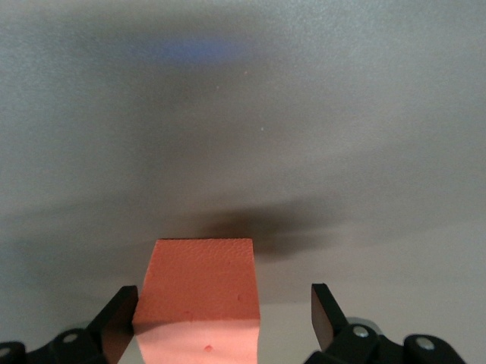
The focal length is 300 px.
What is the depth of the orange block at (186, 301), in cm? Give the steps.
Physical size ≈ 5.7 cm
Edges: (139, 301), (257, 301)
Apparent size = 257 − 139 = 118 px
Distance = focal length × physical size / apparent size = 300 × 5.7 / 118 = 14.5 cm
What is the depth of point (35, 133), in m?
0.148
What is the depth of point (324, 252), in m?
0.192
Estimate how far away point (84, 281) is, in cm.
19.5
